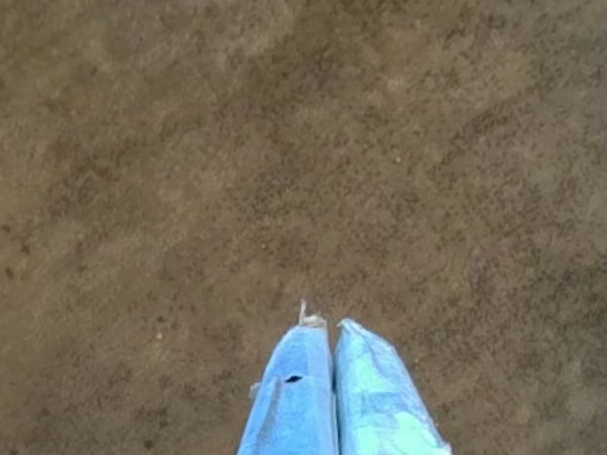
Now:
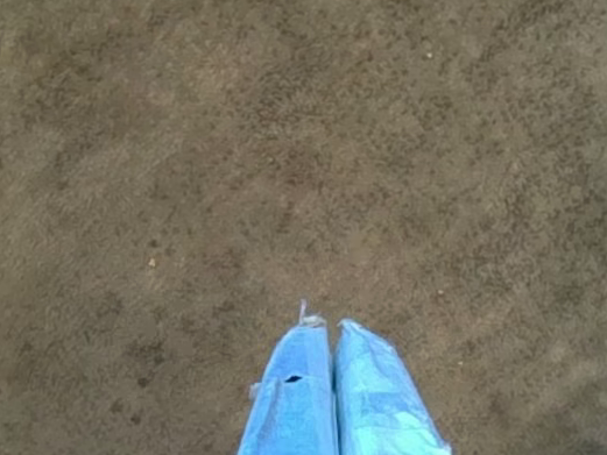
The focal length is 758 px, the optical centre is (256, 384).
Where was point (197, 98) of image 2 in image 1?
[200, 195]
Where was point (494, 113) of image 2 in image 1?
[455, 207]
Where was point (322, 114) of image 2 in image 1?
[307, 208]
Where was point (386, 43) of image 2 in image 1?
[361, 150]
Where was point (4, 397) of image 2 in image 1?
out of view
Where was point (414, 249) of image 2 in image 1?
[391, 323]
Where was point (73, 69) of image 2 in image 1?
[95, 171]
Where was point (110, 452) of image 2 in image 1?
out of view
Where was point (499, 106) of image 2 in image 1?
[459, 201]
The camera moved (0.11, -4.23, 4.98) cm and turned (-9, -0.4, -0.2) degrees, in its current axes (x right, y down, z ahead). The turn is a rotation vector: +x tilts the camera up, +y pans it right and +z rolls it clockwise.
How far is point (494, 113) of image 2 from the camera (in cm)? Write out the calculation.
Same point in image 1: (455, 207)
Lens distortion: small
Corrected for the turn = (455, 207) rotated by (9, 0.4, 0.2) degrees = (472, 76)
Disparity in y = 76 - 113 = -37 px
Pixels from centre = 76 - 384 = -308 px
Depth = (focal length * move down - pixels from centre * move ahead) / disparity = (758 * (-4.23) - (-308) * 4.98) / (-37) = (-3206.34 - (-1533.84)) / (-37) = -1672.5 / (-37) = 45.2 cm
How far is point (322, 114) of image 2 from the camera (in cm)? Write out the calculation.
Same point in image 1: (307, 208)
Lens distortion: small
Corrected for the turn = (307, 208) rotated by (9, 0.4, 0.2) degrees = (316, 77)
Disparity in y = 77 - 114 = -37 px
Pixels from centre = 77 - 384 = -307 px
Depth = (focal length * move down - pixels from centre * move ahead) / disparity = (758 * (-4.23) - (-307) * 4.98) / (-37) = (-3206.34 - (-1528.86)) / (-37) = -1677.48 / (-37) = 45.3 cm
